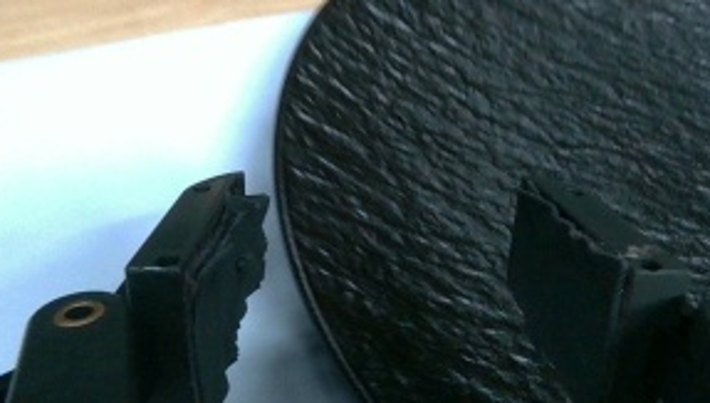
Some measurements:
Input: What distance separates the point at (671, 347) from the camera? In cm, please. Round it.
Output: 7 centimetres.
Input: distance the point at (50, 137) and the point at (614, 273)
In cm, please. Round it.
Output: 14 centimetres.
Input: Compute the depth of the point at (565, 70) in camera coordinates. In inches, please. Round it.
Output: 7 inches.
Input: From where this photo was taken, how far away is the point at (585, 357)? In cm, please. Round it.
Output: 8 centimetres.
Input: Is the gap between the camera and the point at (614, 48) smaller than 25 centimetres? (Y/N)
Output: Y.
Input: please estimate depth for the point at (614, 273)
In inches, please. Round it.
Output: 3 inches.
